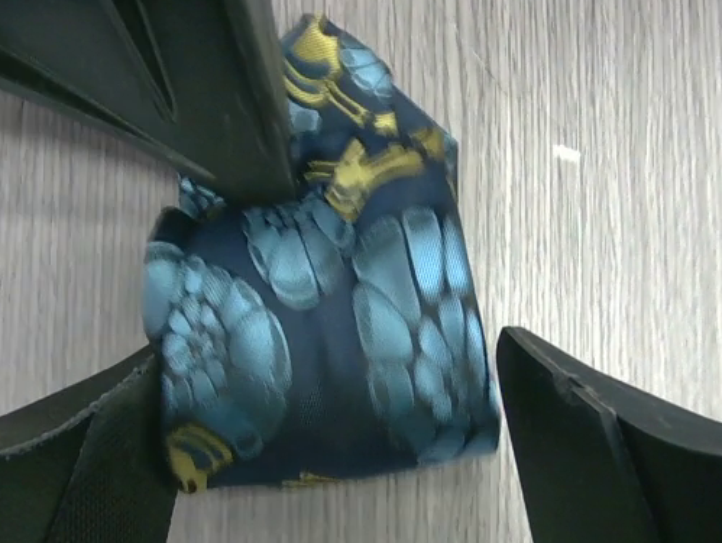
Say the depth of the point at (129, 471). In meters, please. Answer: about 0.103 metres
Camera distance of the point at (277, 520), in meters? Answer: about 0.153 metres
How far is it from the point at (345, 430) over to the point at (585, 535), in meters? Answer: about 0.049 metres
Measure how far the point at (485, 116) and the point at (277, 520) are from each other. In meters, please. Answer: about 0.130 metres
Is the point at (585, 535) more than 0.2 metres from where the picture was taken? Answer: no
